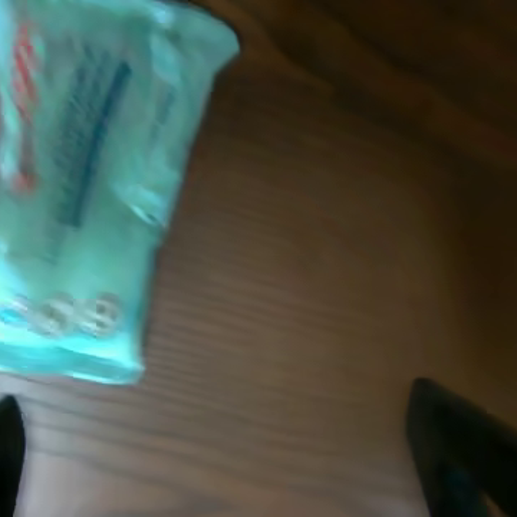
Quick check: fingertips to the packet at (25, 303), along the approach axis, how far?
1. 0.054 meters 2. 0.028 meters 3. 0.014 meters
1.
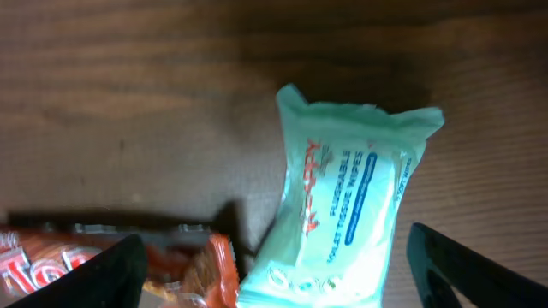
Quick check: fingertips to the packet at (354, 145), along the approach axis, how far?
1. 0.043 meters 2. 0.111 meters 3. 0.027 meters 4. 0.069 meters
1.
